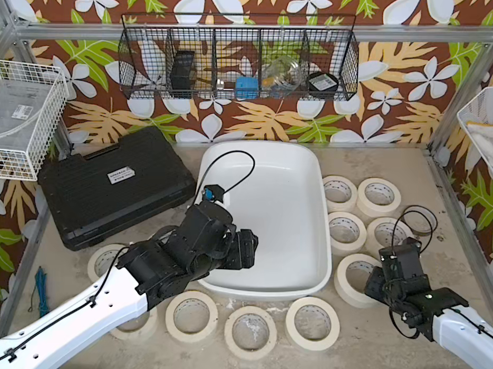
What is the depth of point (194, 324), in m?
0.876
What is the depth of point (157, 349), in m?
0.845
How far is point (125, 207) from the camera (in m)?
0.997
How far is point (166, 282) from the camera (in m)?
0.511
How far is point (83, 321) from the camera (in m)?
0.455
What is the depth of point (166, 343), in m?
0.843
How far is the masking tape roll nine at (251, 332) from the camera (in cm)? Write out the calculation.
Edges: (251, 305), (251, 360)
Physical size ~ 11.3 cm
Apparent size = 360 - 305 = 55 px
Focal length ~ 390 px
Distance from the camera = focal length * physical size / apparent size = 390 * 11.3 / 55 = 80.1 cm
